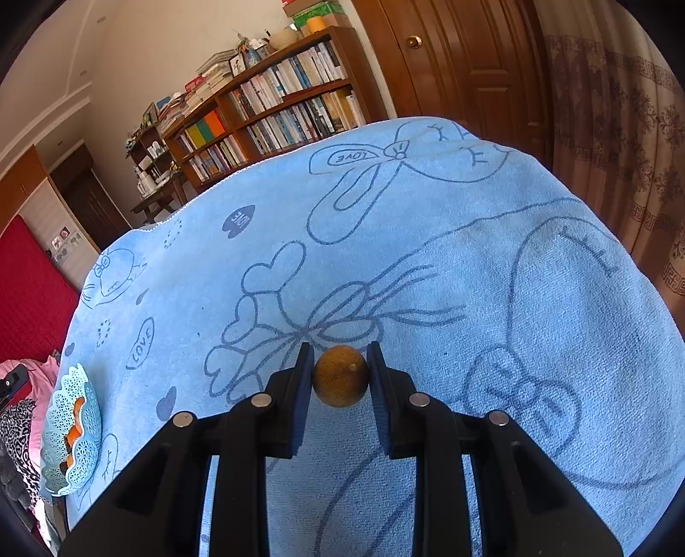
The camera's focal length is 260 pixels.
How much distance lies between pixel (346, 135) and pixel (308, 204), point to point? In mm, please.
Estimated: 195 mm.

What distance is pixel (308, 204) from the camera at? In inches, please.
12.7 in or so.

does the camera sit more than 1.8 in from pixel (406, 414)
yes

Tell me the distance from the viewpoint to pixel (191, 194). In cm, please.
Pixel (191, 194) sits about 197.3 cm away.

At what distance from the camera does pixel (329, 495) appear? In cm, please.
About 11.2 cm.

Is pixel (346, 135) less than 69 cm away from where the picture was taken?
yes

